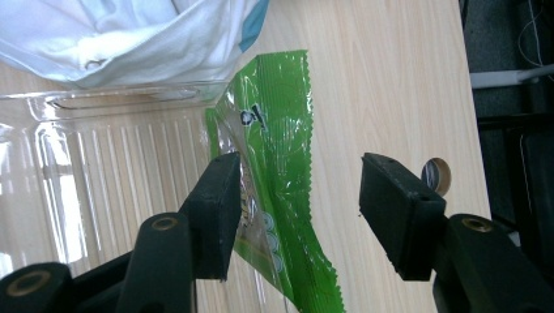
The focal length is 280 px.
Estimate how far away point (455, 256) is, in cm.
6.3
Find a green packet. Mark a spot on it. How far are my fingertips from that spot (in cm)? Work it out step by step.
Where the fingertips would meet: pixel (298, 178), depth ≈ 11.2 cm
Green packet: pixel (260, 118), depth ≈ 12.3 cm
Ahead = object depth - fingertip depth = 12.3 - 11.2 = 1.1 cm
Right of the fingertips ≈ -1.6 cm
Down from the fingertips ≈ -2.5 cm
Total distance = sqrt(ahead^2 + right^2 + down^2) = sqrt(1.1^2 + (-1.6)^2 + (-2.5)^2) = 3.2 cm
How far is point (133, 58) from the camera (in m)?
0.14
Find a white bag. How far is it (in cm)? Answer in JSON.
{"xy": [89, 43], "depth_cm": 15.7}
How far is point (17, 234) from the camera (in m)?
0.20
